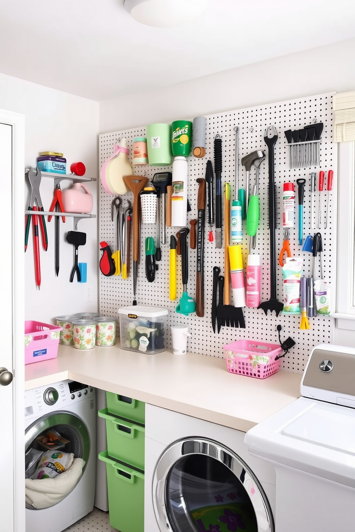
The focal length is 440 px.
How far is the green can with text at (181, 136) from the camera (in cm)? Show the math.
Edges: (182, 120), (181, 156)
Real size across the view ≈ 19.5 cm
Size in pixels = sqrt((182 - 181)^2 + (156 - 120)^2) = 36 px
Distance = focal length * real size / size in pixels = 440 * 19.5 / 36 = 238.3 cm
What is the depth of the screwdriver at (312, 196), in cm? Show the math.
Edges: (313, 172), (312, 229)
Real size across the view ≈ 25.9 cm
Size in pixels = sqrt((313 - 312)^2 + (229 - 172)^2) = 57 px
Distance = focal length * real size / size in pixels = 440 * 25.9 / 57 = 199.9 cm
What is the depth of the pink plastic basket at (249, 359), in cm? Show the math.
Edges: (225, 354), (280, 363)
Real size across the view ≈ 26.0 cm
Size in pixels = sqrt((280 - 225)^2 + (363 - 354)^2) = 56 px
Distance = focal length * real size / size in pixels = 440 * 26.0 / 56 = 204.3 cm
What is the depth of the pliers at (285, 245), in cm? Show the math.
Edges: (288, 228), (280, 266)
Real size across the view ≈ 18.2 cm
Size in pixels = sqrt((288 - 280)^2 + (266 - 228)^2) = 39 px
Distance = focal length * real size / size in pixels = 440 * 18.2 / 39 = 205.3 cm
